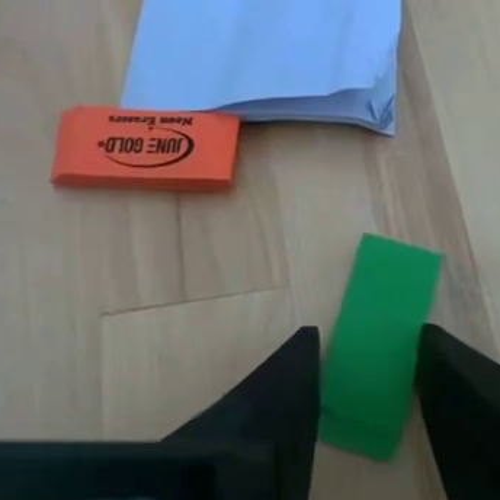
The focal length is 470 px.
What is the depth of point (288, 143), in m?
0.126
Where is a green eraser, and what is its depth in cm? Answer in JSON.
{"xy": [368, 375], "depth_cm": 10.6}
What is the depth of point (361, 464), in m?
0.105
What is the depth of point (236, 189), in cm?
12.2
